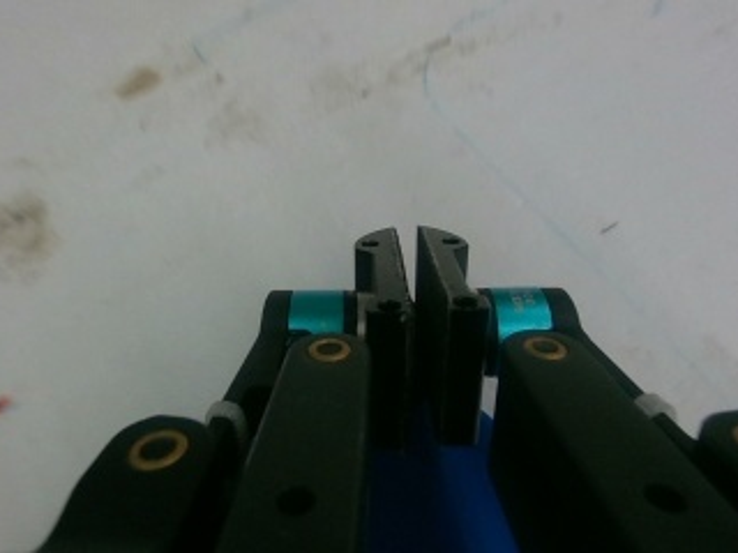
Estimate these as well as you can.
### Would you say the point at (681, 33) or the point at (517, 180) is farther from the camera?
The point at (681, 33)

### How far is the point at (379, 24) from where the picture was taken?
18.4 centimetres

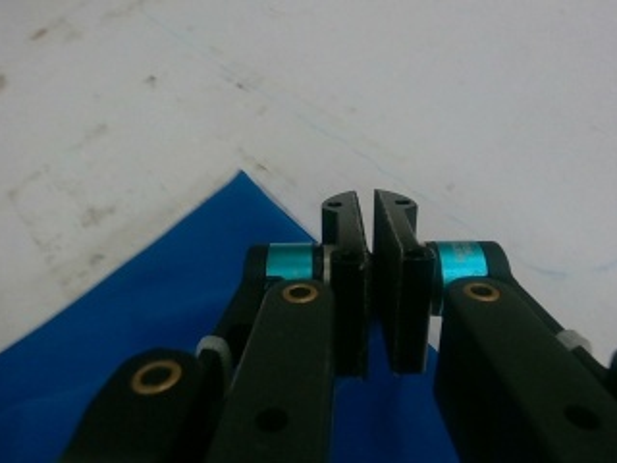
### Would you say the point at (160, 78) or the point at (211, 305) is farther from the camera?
The point at (160, 78)

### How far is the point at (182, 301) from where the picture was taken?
19.7 centimetres

